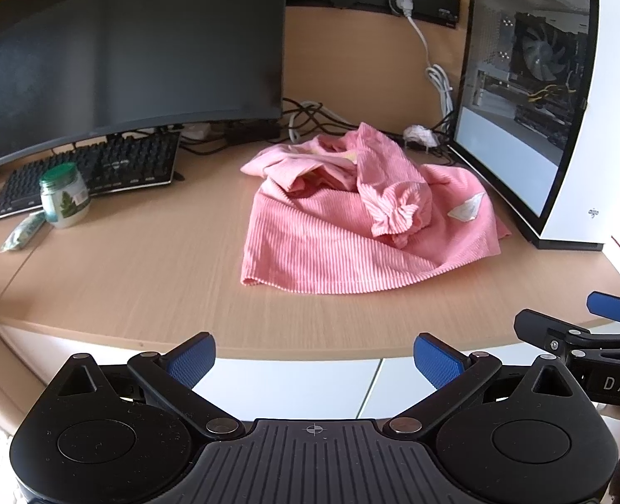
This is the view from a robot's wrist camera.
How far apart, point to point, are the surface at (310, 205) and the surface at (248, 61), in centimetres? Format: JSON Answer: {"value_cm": 25.2}
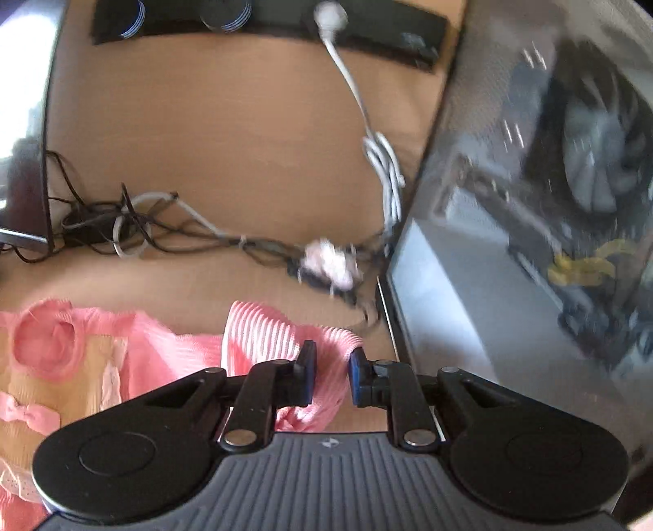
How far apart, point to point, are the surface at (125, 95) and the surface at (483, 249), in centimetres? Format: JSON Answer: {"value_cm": 47.5}
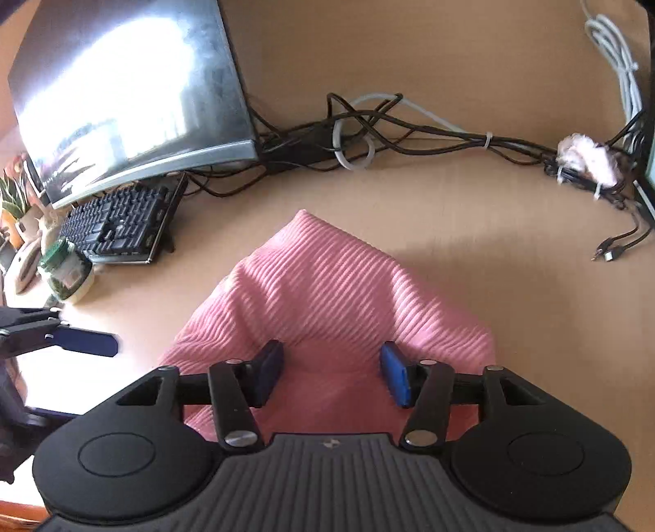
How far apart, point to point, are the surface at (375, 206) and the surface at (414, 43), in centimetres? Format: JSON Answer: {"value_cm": 20.1}
